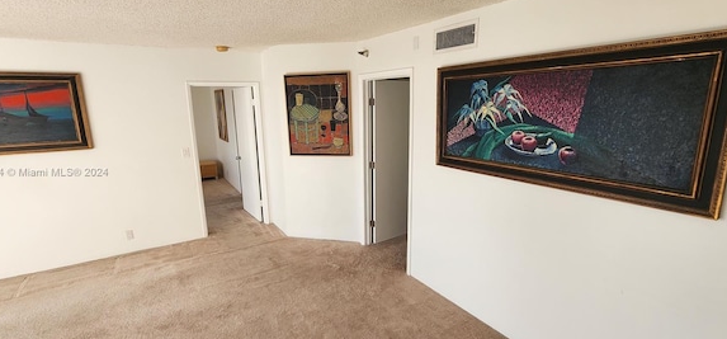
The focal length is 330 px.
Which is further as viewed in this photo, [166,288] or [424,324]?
[166,288]

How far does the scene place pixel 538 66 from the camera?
6.24 feet

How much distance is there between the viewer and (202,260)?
3461 mm

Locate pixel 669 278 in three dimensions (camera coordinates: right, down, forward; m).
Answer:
(1.41, 0.51, 1.58)

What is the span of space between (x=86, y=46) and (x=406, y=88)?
10.6ft

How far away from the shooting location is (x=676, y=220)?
4.97ft

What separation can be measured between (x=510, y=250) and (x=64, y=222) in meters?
4.17

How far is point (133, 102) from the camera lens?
3.38m

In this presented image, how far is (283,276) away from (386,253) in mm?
1151

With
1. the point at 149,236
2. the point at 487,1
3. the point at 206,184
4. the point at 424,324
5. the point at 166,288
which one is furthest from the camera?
the point at 206,184

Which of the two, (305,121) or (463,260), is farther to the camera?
(305,121)

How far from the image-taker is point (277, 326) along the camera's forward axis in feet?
7.96

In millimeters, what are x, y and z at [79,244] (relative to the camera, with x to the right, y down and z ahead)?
(-2998, 790, 3356)

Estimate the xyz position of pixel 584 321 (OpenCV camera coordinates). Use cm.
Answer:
(126, 87, 192)

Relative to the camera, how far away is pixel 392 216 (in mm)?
3995

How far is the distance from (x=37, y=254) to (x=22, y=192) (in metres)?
0.65

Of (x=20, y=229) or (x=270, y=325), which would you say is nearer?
(x=270, y=325)

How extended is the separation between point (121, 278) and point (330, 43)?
3129 millimetres

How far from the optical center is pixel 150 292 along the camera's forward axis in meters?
2.86

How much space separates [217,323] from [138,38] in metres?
2.61

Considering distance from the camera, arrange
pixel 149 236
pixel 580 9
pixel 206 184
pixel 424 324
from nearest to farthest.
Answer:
pixel 580 9 → pixel 424 324 → pixel 149 236 → pixel 206 184

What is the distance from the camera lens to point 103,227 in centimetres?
344

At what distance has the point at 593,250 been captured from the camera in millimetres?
1823
